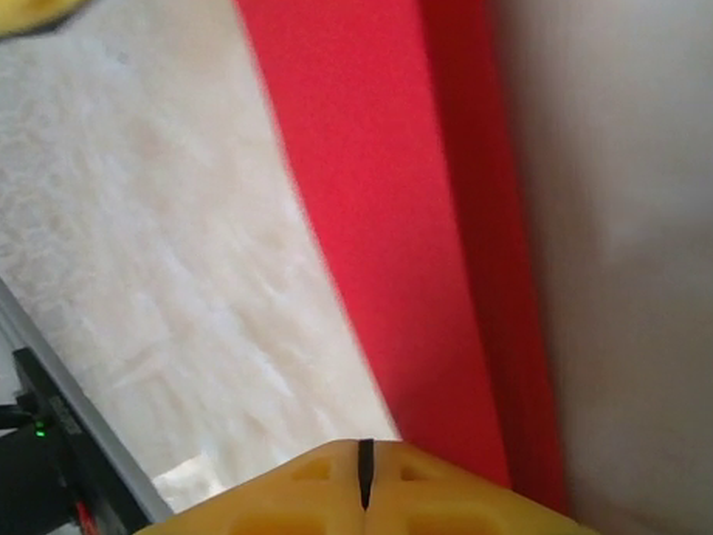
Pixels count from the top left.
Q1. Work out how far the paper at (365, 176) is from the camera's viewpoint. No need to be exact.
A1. 0.08 m

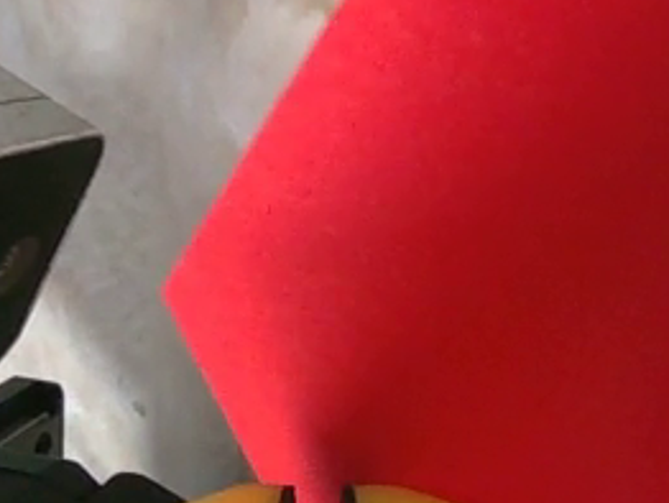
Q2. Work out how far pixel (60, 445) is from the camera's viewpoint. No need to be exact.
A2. 0.20 m

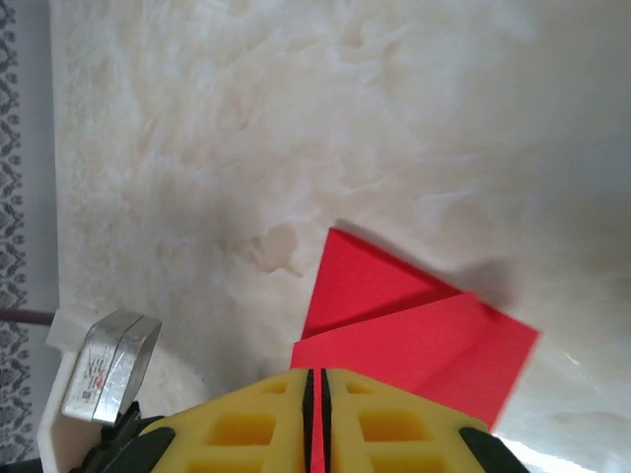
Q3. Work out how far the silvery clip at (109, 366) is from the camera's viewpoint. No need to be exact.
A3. 0.17 m

